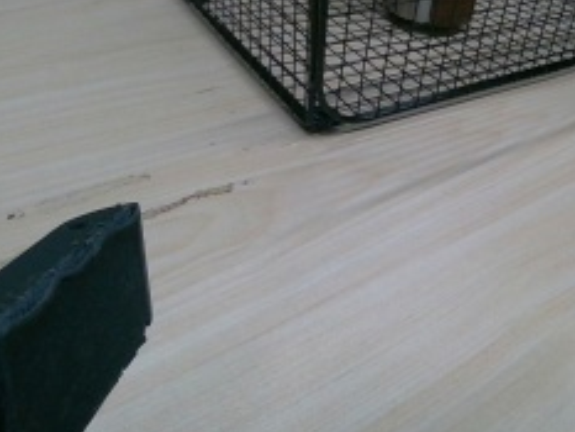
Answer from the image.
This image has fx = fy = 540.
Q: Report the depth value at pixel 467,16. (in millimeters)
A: 365 millimeters
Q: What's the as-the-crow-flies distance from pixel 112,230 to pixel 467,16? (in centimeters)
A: 35.2 centimeters
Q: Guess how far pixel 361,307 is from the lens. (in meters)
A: 0.197 meters
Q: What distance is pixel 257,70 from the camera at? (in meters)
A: 0.316 meters
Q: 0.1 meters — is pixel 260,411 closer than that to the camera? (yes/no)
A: no
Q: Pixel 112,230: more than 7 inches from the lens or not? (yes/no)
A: no
